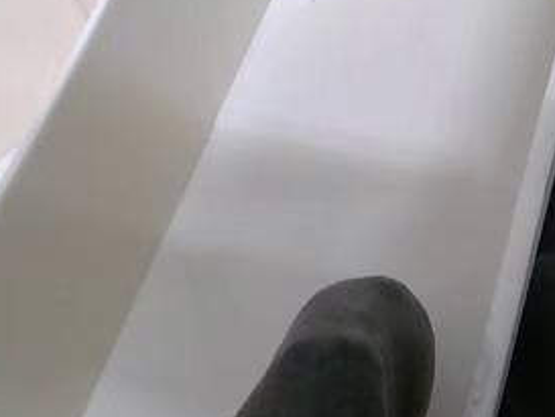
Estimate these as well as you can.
How far does the camera sit from pixel column 324, row 196, in cm? Tell me briefly.
About 15.5cm from the camera.
What depth would a depth sensor at the camera report for pixel column 395, row 192, in cm? Tell me briefly.
15.1cm or so.
How far into the scene is pixel column 360, row 66, counting from the camera, in cm? Tell me briefly.
The camera is 17.0cm from pixel column 360, row 66.
Checking: how far is pixel column 454, row 228 from pixel column 368, row 336, in cm? Tell me briefly.
The distance is about 7.2cm.
Which is the more distant of pixel column 454, row 228 and pixel column 399, row 308? Tell me briefly.
Pixel column 454, row 228 is more distant.
Let me know the depth of pixel column 234, row 263. Give it in cm. Tell me briefly.
I'd say 15.2cm.
